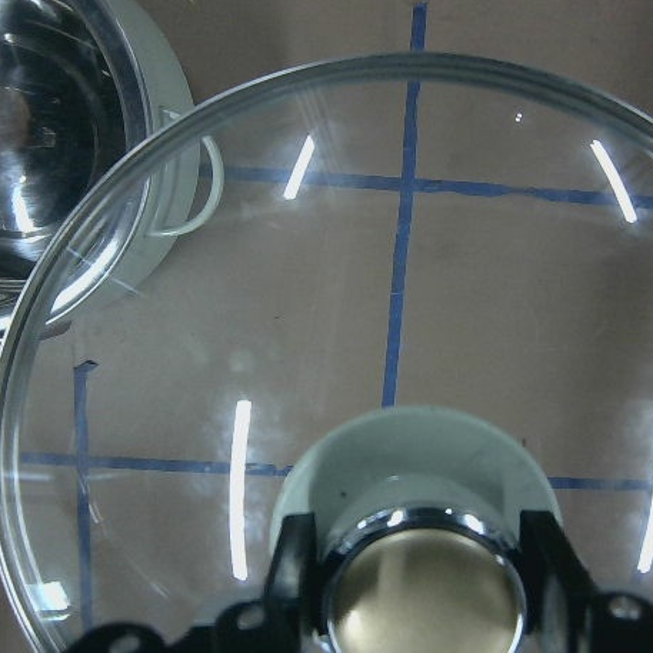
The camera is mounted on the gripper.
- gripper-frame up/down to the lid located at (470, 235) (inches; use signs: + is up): +3.0
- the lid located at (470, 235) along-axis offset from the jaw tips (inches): 14.4
